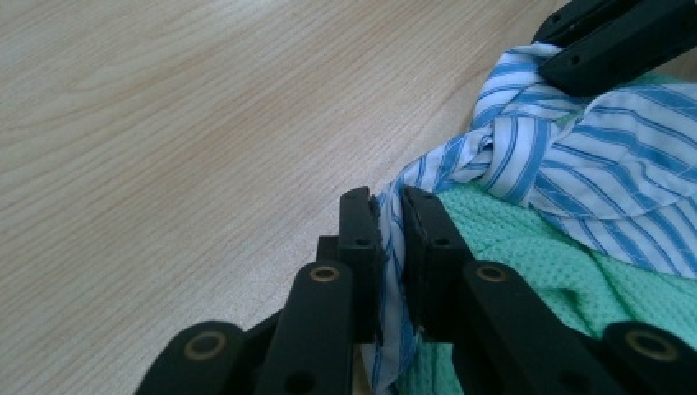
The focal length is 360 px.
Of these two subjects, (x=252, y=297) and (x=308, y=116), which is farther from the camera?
(x=308, y=116)

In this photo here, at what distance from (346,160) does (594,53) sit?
0.275ft

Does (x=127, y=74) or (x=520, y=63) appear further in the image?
(x=127, y=74)

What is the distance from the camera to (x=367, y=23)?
142 mm

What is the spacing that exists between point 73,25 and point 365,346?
0.508 ft

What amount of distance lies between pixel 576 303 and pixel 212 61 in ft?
0.46

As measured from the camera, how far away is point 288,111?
127mm

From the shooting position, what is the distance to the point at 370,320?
0.07 meters

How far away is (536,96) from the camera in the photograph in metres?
0.11

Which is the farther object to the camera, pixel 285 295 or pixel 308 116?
pixel 308 116

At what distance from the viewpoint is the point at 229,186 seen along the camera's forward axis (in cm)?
11.6

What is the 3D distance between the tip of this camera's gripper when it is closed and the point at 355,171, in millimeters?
19

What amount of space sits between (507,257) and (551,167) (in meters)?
0.03

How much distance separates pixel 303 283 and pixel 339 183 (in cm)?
5.7

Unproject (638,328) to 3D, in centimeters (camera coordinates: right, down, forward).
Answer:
(4.5, 2.0, 5.5)

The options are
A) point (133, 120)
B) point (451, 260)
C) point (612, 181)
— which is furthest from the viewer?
point (133, 120)

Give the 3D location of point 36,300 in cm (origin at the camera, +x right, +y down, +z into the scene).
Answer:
(-8.9, 2.9, 10.1)

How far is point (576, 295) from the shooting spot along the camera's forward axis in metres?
0.09

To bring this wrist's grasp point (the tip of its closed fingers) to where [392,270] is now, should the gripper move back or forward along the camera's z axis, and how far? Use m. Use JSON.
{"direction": "back", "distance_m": 0.025}

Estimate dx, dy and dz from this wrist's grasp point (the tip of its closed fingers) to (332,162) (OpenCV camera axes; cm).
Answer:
(-1.5, -2.0, 0.8)

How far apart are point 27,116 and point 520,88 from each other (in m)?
0.16

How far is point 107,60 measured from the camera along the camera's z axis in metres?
0.13

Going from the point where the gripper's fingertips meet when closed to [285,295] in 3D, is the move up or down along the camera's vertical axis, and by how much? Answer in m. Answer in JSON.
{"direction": "down", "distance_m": 0.021}

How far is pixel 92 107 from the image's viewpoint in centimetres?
12.2

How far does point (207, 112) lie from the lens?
0.408 feet

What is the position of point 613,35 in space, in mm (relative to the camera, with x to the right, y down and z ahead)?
(79, -48, 105)

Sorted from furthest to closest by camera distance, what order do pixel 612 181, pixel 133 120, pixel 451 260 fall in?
pixel 133 120, pixel 612 181, pixel 451 260
